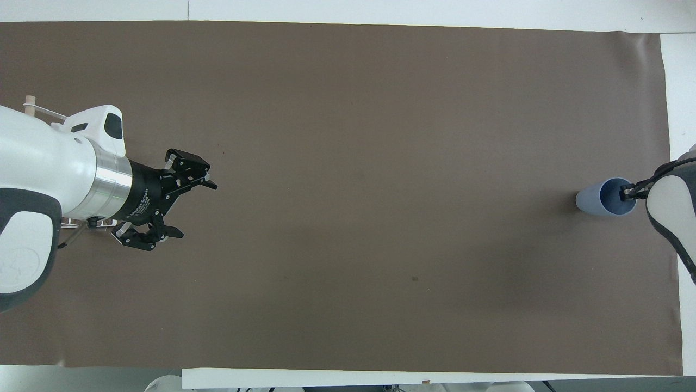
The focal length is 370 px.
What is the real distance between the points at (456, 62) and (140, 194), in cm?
74.3
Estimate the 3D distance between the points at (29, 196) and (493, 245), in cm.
80.8
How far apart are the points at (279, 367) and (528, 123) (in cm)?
79.9
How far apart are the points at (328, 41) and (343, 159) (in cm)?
28.9
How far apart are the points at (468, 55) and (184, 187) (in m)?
0.708
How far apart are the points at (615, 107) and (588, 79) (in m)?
0.091
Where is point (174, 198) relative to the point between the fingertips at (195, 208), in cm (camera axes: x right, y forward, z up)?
0.3, -7.9, 1.5
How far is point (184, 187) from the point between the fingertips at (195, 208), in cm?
8.1
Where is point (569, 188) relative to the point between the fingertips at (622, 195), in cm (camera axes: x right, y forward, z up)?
-7.6, 6.2, 1.5
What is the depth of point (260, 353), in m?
0.817
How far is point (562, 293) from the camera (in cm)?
83.9
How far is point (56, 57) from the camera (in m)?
0.884
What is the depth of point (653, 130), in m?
0.873
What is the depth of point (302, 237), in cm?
84.5
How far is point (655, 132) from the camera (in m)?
0.874
